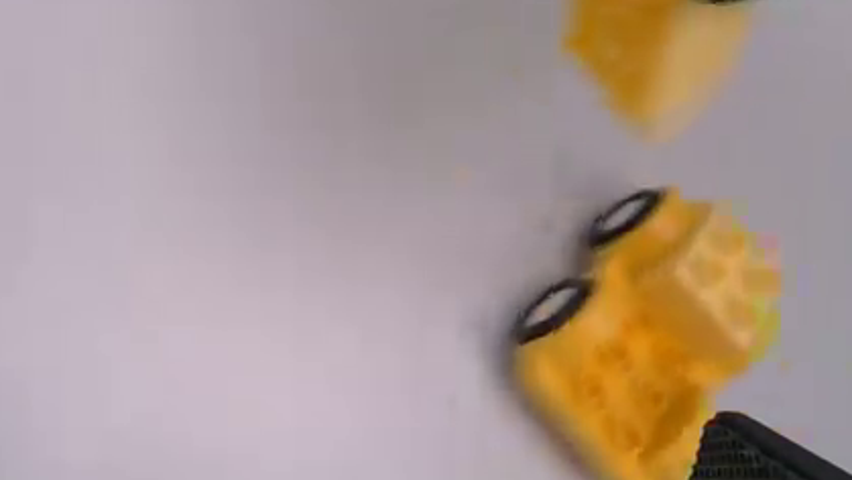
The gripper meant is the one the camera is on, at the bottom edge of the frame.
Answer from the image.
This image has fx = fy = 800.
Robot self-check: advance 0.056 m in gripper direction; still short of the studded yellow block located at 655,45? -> yes
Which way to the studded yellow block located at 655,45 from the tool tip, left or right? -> right
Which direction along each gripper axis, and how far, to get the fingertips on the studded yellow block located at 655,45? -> 0.063 m right / 0.030 m up / 0.072 m forward
